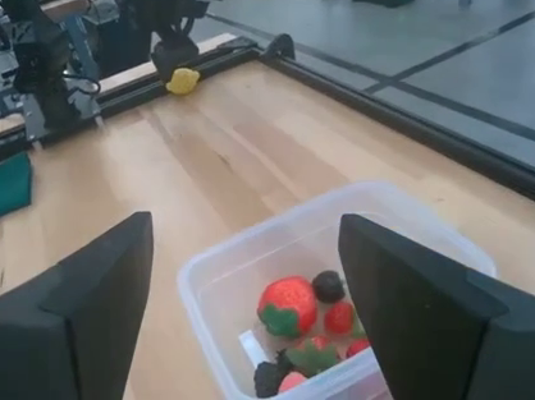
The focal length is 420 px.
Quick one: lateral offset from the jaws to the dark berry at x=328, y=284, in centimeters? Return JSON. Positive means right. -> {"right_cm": 8.3}
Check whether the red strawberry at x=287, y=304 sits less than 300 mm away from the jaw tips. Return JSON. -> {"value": true}
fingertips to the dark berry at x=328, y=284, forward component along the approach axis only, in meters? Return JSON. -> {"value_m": 0.185}
